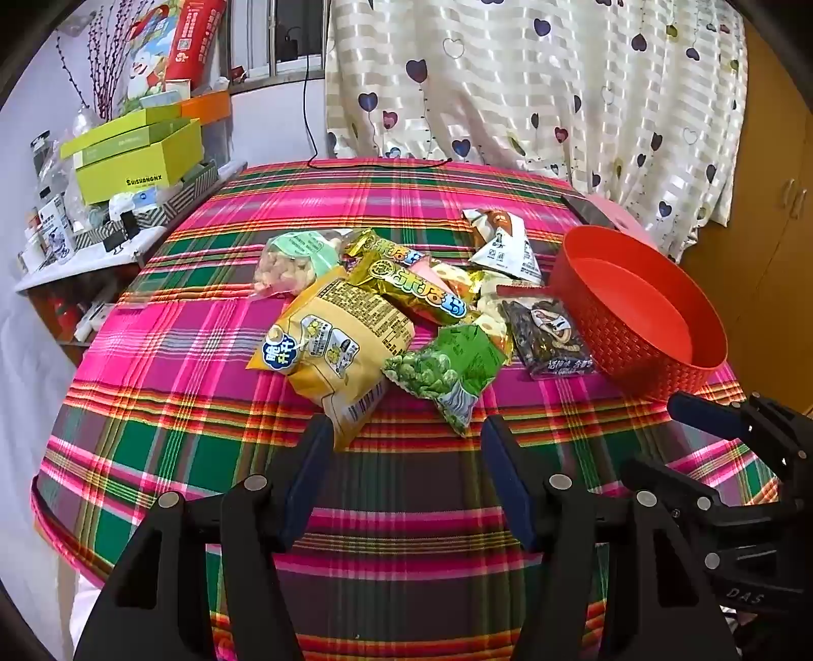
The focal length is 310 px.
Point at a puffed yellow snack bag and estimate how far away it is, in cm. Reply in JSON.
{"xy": [331, 342], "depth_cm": 17.5}
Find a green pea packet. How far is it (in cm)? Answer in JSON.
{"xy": [450, 372], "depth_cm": 17.8}
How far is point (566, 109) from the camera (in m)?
0.558
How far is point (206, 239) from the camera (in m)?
0.343
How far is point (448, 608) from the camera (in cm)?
11.6
